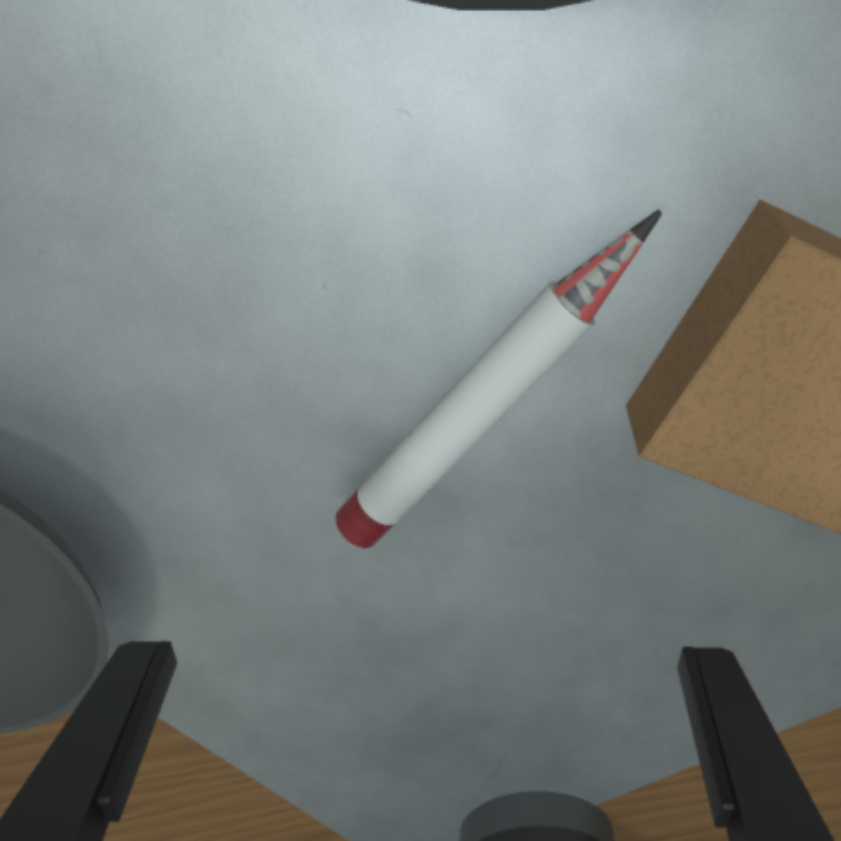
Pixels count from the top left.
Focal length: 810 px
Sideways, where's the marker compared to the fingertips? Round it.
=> 1 cm right
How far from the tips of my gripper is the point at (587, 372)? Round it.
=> ~10 cm
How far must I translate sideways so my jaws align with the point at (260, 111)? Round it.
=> 4 cm left
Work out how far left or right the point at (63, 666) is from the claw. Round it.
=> 13 cm left
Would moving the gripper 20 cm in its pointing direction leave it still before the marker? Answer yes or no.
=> no
